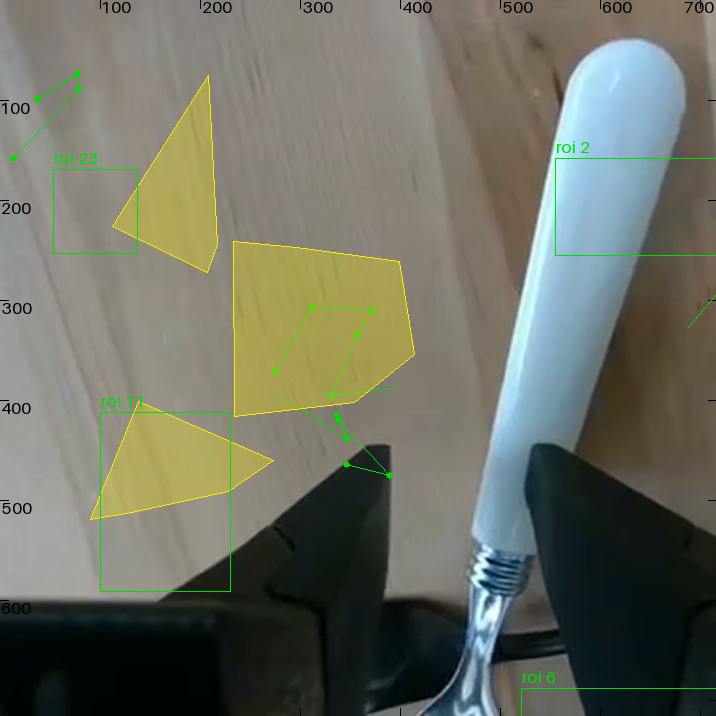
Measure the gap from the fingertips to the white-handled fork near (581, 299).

1.4 in.

